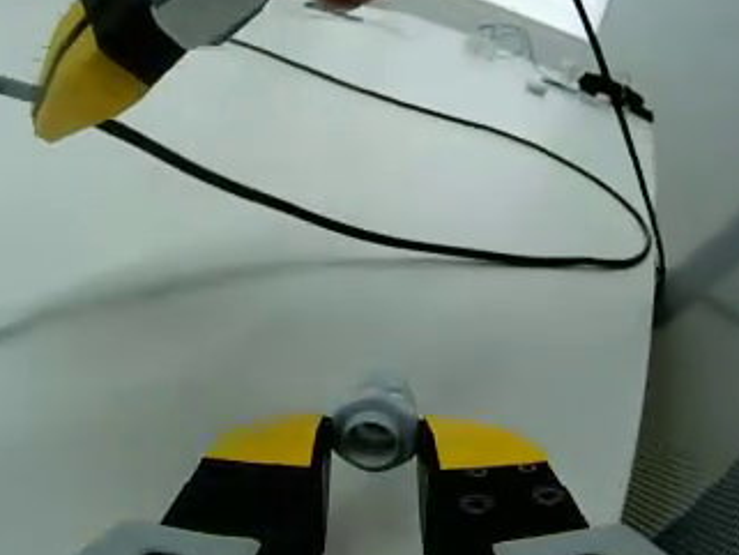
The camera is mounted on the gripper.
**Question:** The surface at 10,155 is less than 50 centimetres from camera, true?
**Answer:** Yes

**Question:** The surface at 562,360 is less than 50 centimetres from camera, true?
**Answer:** Yes

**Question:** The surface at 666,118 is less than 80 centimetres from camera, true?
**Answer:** No

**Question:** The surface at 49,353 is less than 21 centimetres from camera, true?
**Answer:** Yes

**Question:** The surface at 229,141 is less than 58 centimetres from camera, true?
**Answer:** Yes

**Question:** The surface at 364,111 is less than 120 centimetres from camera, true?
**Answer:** Yes

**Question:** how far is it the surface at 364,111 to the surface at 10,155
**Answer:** roughly 36.5 centimetres

